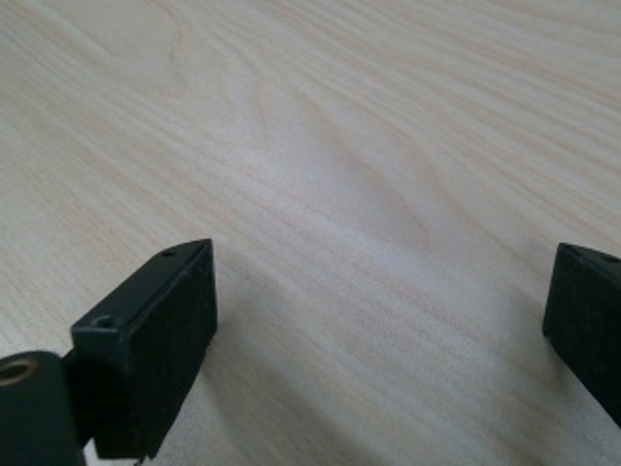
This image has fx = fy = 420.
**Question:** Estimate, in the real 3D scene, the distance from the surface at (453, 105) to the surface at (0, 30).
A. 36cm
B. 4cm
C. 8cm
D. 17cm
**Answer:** D

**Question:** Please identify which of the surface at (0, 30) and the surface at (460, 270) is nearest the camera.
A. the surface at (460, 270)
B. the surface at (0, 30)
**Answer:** A

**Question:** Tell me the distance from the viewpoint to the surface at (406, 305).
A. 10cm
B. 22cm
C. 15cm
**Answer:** A

